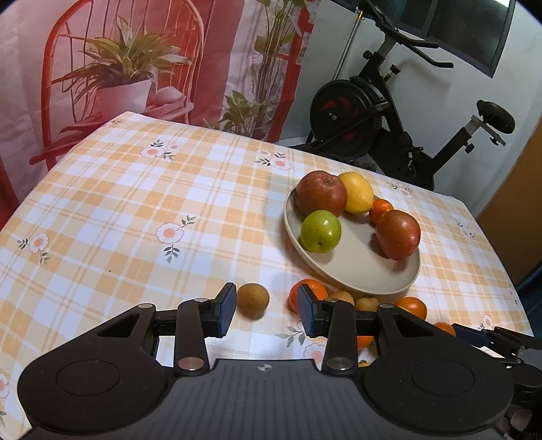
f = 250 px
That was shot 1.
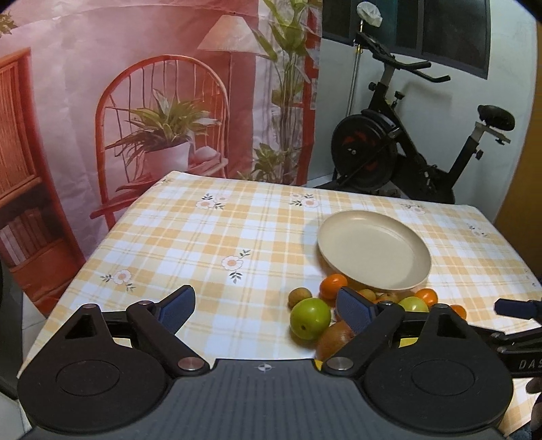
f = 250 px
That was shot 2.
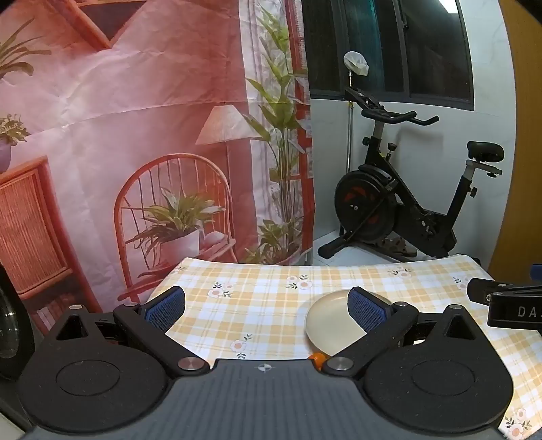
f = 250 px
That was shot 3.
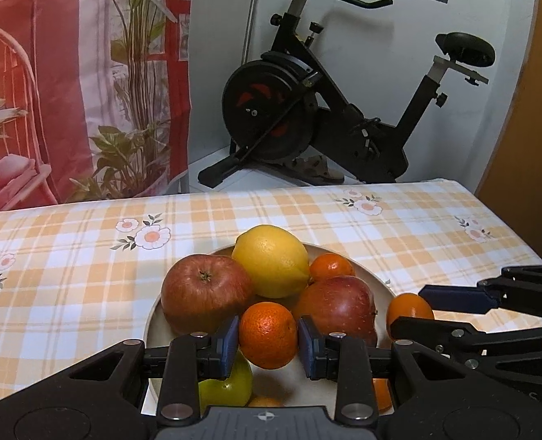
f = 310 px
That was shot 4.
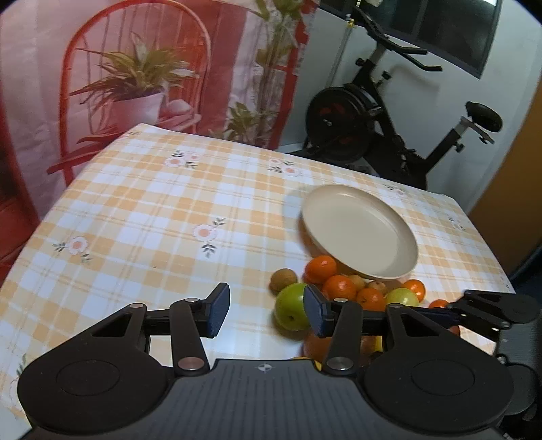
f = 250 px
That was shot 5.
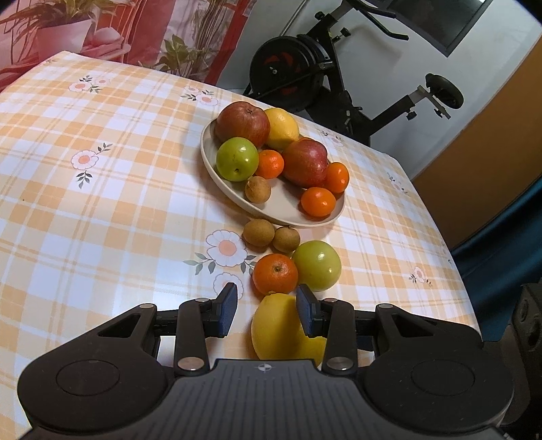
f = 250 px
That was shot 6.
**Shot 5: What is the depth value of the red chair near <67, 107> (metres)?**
Maybe 0.350 m.

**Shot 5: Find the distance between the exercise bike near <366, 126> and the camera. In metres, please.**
About 1.214 m.

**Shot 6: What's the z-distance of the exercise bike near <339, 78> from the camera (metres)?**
About 1.058 m from the camera.

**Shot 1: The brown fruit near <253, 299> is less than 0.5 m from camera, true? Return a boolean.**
True

